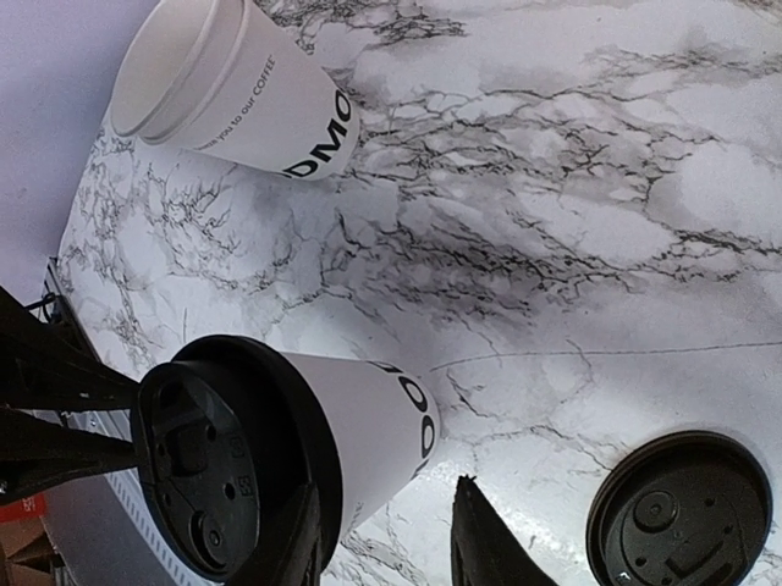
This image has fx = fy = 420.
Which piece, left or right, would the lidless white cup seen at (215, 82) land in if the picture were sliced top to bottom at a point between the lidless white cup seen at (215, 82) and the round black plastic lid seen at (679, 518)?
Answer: Left
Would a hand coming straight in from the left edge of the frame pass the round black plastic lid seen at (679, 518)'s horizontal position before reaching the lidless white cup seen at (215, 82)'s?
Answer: No
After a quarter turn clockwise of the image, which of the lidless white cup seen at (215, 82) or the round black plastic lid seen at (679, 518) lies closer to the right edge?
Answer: The lidless white cup
